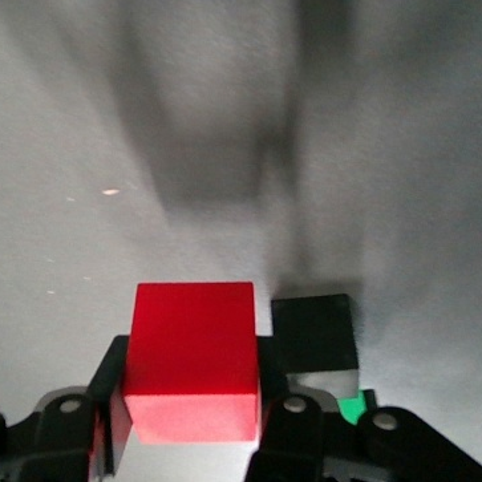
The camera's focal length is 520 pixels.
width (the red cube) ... 0.034 m
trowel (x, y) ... No trowel in this image
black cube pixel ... (312, 331)
